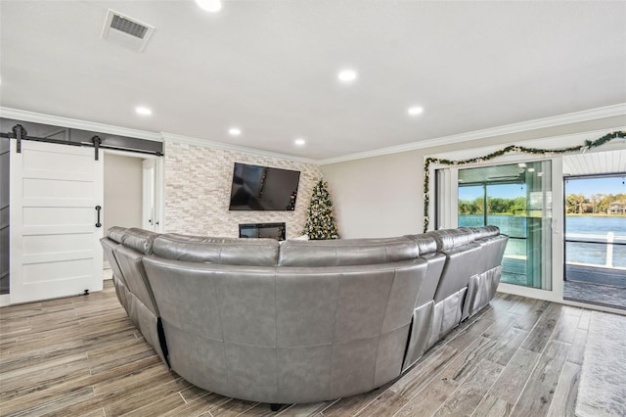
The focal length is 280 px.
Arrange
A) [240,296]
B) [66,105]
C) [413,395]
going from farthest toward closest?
[66,105]
[413,395]
[240,296]

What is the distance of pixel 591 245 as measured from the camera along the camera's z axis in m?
5.51

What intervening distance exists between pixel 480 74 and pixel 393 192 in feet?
10.1

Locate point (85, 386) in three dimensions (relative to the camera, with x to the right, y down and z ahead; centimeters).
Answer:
(-158, 123, 191)

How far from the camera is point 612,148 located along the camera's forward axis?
133 inches

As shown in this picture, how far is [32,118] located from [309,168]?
4854 mm

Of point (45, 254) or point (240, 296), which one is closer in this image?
point (240, 296)

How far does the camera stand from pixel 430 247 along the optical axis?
2055 mm

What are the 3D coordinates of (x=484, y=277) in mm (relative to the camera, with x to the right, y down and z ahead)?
(1974, 793, 3166)

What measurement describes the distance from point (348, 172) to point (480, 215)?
2848 mm

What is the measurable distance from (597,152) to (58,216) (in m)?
7.20

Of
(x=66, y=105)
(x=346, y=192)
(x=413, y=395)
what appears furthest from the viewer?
(x=346, y=192)

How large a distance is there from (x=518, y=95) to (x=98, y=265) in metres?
5.97

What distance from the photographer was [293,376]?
1.60 metres

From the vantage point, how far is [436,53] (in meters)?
2.20

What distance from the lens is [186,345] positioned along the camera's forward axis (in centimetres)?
178

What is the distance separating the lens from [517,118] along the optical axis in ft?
12.4

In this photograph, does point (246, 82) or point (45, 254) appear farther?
point (45, 254)

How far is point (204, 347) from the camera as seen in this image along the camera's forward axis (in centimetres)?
169

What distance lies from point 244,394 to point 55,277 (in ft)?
12.5

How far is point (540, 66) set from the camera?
7.83 feet

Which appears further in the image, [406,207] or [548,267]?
[406,207]

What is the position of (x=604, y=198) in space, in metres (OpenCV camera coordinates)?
(6.17, -0.22, 5.82)
